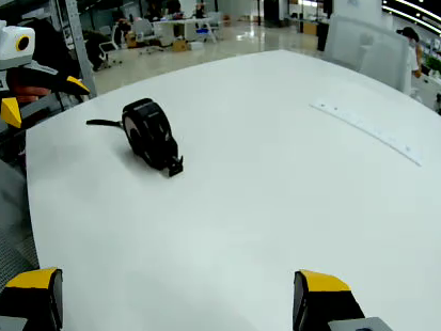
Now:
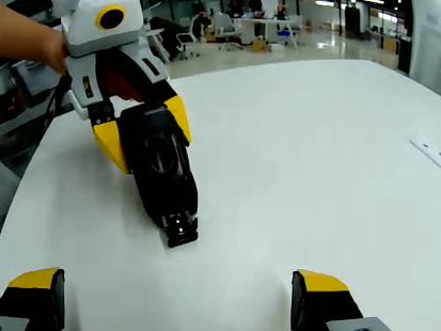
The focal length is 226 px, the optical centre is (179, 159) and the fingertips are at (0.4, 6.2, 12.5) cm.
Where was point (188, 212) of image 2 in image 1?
[175, 166]
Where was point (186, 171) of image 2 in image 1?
[170, 137]
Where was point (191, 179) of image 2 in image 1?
[174, 143]
